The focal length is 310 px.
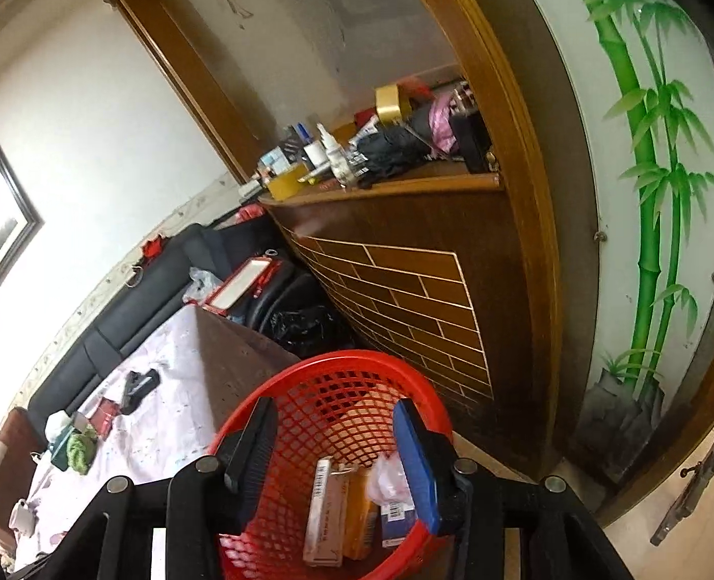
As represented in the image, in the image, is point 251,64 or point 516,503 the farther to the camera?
point 251,64

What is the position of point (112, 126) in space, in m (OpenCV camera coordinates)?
(-1.340, -0.990, 1.186)

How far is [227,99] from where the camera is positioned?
1.075 metres

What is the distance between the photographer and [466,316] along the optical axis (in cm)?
48.5

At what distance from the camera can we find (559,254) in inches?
11.09

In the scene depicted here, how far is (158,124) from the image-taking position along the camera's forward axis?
133.7cm

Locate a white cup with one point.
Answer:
(24, 518)

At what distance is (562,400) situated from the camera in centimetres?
44.9

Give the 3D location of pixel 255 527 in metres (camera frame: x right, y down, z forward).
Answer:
(-0.081, 0.193, 0.192)

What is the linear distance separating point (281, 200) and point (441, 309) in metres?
0.437

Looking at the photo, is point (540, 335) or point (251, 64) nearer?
point (540, 335)

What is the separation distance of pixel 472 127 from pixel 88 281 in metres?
1.992

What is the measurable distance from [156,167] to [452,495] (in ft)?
6.306

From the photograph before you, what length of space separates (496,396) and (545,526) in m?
0.595

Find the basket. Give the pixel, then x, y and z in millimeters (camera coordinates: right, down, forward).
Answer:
[340,380], at (-14, 79, 266)

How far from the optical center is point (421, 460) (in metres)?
0.078

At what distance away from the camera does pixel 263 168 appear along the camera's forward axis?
0.877 m

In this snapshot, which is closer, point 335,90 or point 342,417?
point 342,417

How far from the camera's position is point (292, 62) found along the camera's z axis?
62.8 cm
